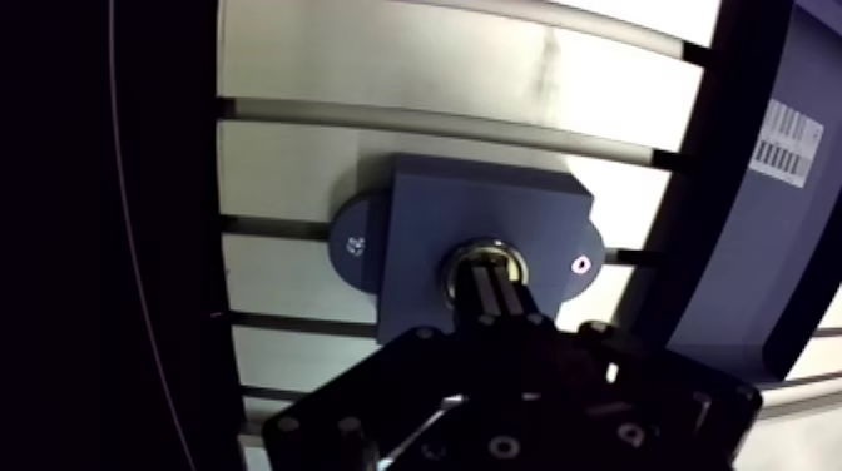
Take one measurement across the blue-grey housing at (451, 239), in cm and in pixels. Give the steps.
Actual size ~ 10.3 cm
Endpoints: (330, 257), (590, 219)
Apparent size = sqrt((590 - 330)**2 + (257 - 219)**2) = 263 px
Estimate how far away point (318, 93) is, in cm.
17.0
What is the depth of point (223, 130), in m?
0.175
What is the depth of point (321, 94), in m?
0.170
